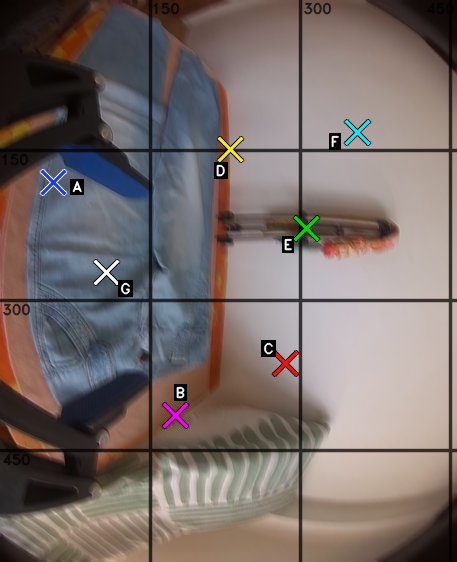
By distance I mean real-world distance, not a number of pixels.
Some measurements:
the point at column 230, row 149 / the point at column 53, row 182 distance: 606 millimetres
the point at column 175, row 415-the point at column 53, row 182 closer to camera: the point at column 53, row 182
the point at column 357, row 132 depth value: 391 millimetres
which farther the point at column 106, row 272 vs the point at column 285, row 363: the point at column 285, row 363
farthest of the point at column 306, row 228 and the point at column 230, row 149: the point at column 230, row 149
